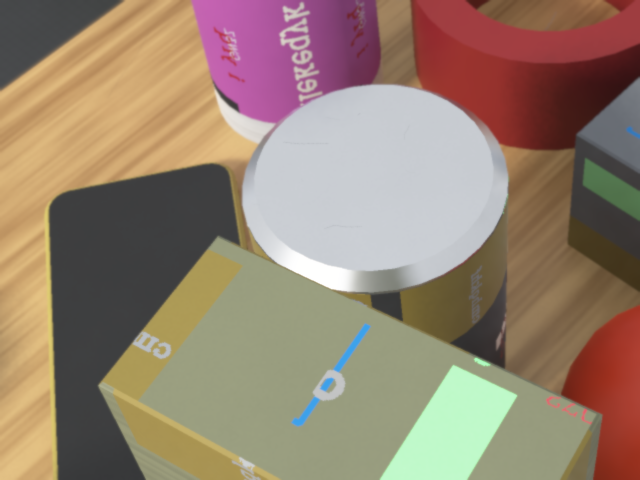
Question: how far away is the surface at (443, 278) from the surface at (420, 123)
A) 50 millimeters
B) 79 millimeters
Answer: A

Question: the surface at (261, 349) further than 520 millimeters from cam
A) No
B) Yes
Answer: A

Question: i need the depth for the surface at (420, 123)
A) 535 millimeters
B) 350 millimeters
C) 230 millimeters
D) 151 millimeters
Answer: B

